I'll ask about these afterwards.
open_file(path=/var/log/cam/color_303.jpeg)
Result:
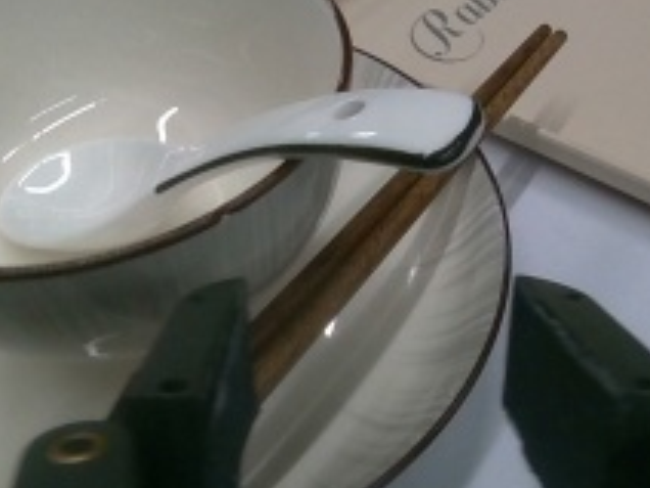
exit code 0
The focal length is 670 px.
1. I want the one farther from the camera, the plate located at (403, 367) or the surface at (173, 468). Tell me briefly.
The plate located at (403, 367).
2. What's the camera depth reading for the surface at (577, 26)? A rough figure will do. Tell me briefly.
11 in.
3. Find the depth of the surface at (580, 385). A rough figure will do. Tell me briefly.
Its depth is about 3 in.
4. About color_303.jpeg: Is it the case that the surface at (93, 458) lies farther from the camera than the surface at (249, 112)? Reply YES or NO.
NO
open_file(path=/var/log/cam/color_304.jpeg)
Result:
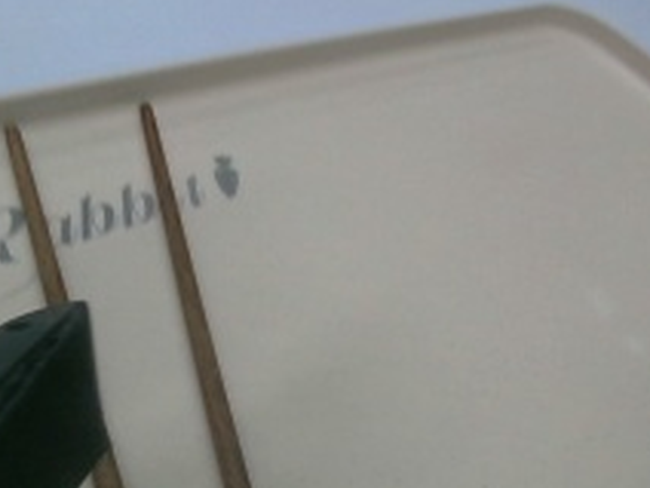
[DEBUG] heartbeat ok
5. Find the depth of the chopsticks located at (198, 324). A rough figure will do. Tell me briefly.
Looks like 7 in.
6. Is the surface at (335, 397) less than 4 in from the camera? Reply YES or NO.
NO
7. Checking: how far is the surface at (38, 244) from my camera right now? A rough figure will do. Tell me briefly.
The camera is 7 in from the surface at (38, 244).
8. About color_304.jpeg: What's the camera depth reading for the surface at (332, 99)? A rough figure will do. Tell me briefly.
About 11 in from the camera.
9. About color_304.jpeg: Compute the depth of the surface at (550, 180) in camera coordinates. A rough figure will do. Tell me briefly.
About 11 in.
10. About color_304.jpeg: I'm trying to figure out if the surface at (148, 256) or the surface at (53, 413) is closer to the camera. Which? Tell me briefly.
Looks like the surface at (53, 413).
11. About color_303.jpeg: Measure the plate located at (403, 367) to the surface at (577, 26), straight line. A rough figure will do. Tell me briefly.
About 7 in apart.
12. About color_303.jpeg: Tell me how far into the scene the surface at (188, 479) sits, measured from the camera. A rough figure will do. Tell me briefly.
Depth: 3 in.
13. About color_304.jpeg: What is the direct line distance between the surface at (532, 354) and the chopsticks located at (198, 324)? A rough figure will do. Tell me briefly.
Somewhere around 4 in.
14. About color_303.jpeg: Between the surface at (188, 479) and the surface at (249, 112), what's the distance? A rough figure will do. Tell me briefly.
Roughly 5 in in a straight line.
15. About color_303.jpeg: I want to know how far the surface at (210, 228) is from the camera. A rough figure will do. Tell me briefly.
4 in from the camera.
